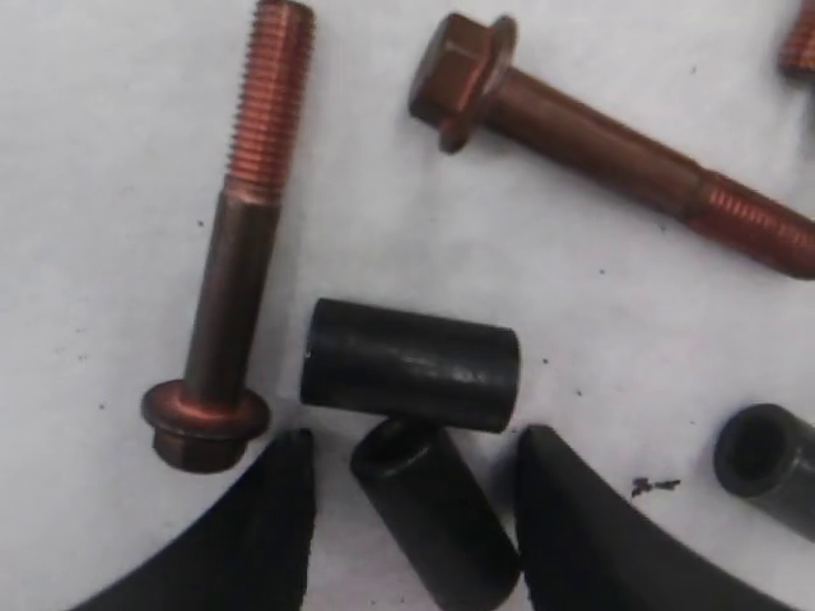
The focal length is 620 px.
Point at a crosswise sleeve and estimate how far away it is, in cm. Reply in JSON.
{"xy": [410, 364], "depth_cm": 9.9}
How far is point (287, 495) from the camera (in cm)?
9.0
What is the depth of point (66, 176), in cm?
9.6
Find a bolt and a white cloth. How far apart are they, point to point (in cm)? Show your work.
Bolt: at (236, 293), depth ≈ 9.7 cm
White cloth: at (102, 102), depth ≈ 9.2 cm
Difference in the image plane ≈ 3.4 cm
Depth difference = 9.7 - 9.2 = 0.5 cm
Distance = sqrt(difference in the image plane^2 + depth difference^2) = sqrt(3.4^2 + 0.5^2) = 3.4 cm
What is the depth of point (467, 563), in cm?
9.7
